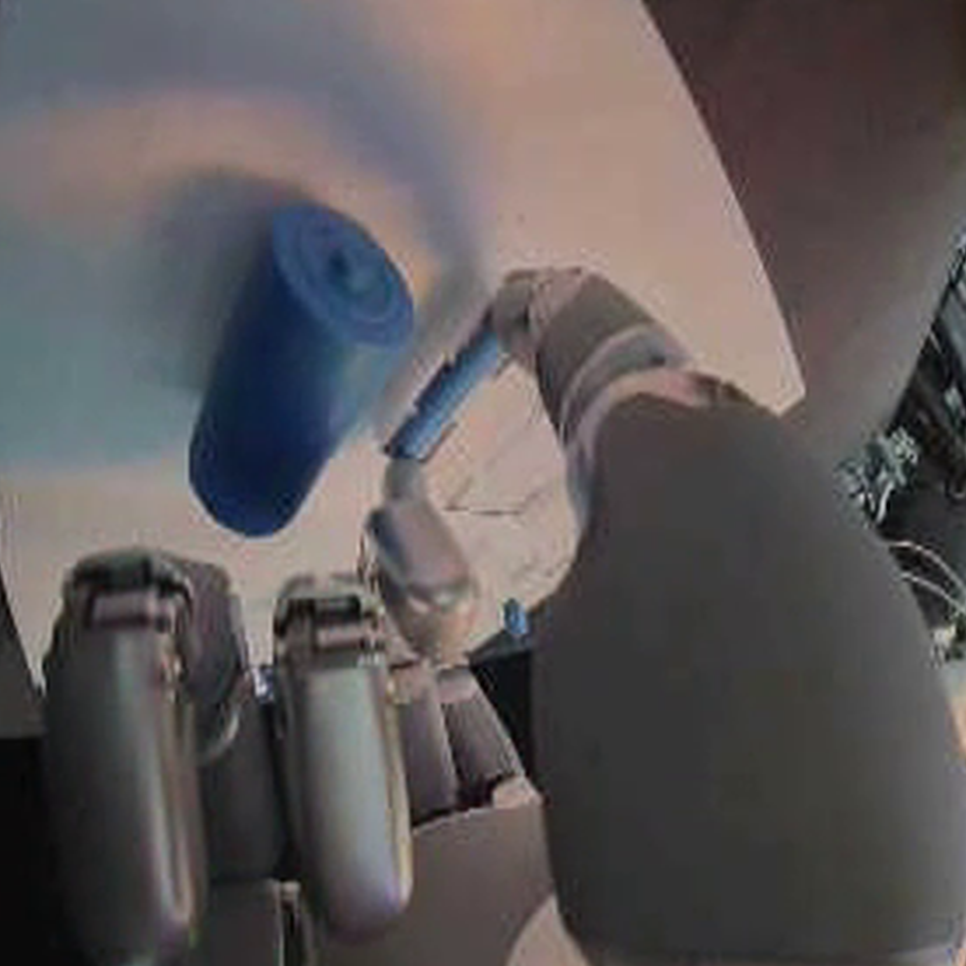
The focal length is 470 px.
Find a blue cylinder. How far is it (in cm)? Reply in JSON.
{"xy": [292, 372], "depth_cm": 7.9}
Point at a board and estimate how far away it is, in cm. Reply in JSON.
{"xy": [239, 78], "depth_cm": 5.8}
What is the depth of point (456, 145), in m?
0.09
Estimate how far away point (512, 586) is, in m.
0.35
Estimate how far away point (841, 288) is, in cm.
21.4
